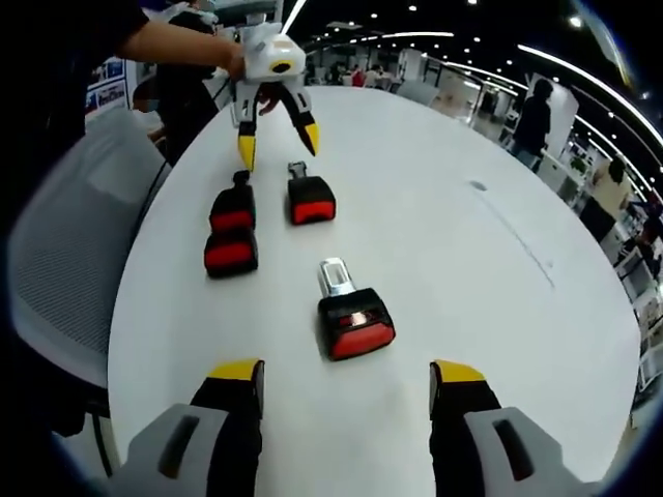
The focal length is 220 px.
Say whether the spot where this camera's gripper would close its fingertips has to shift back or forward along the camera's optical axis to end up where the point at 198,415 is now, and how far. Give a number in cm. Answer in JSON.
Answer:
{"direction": "back", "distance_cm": 7.5}

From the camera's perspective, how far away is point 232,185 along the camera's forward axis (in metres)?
0.30

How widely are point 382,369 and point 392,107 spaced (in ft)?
3.40

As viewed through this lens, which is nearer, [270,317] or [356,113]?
[270,317]

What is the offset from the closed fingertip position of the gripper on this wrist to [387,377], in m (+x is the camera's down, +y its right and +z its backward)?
(0.033, 0.034, -0.027)

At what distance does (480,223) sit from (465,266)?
114 millimetres

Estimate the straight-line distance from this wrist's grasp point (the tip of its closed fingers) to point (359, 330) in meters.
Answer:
0.03

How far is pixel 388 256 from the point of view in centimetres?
23.2

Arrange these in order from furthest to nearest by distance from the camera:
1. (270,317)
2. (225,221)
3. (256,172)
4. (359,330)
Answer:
(256,172)
(225,221)
(270,317)
(359,330)

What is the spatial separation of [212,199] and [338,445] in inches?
13.09

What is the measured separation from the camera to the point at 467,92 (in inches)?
130.64

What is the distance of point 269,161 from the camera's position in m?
0.36

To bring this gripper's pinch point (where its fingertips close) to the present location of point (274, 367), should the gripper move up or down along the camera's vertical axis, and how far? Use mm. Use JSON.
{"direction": "down", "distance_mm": 24}

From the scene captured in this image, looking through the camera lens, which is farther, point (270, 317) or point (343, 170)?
point (343, 170)

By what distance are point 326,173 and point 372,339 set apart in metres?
0.27

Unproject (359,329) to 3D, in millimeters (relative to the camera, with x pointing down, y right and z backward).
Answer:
(51, 15, -149)

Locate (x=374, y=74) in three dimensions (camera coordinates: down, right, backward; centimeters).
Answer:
(-396.4, 76.0, -347.5)

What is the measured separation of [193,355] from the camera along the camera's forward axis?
144 mm

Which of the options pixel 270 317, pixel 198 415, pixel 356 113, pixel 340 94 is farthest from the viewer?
pixel 340 94

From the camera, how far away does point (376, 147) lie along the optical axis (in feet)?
1.42

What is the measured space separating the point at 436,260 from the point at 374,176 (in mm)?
181

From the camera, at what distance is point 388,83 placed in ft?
11.18

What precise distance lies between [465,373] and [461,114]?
218.90 inches

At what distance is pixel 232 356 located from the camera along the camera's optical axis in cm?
15.1

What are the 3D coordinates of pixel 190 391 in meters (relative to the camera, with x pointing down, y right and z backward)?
(0.110, -0.122, -0.124)

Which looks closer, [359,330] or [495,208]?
[359,330]

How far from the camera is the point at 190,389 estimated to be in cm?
12.5
